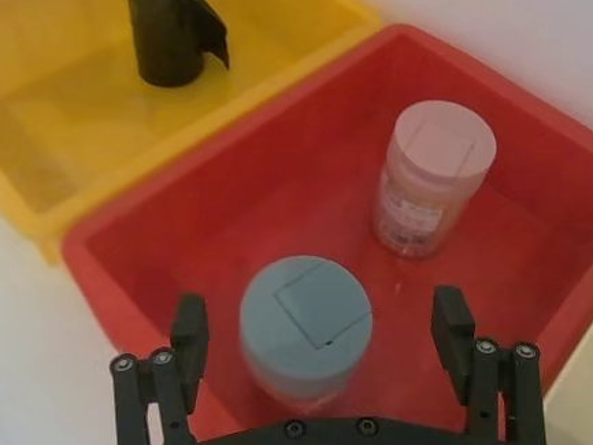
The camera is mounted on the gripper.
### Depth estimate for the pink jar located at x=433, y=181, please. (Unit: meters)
0.249 m

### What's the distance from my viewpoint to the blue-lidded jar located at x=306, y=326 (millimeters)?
197 mm

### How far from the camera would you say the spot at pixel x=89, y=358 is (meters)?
0.272 m

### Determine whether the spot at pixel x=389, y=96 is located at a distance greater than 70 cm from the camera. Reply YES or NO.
NO

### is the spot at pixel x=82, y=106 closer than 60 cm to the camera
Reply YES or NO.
YES

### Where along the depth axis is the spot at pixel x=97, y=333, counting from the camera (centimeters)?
27.9 cm

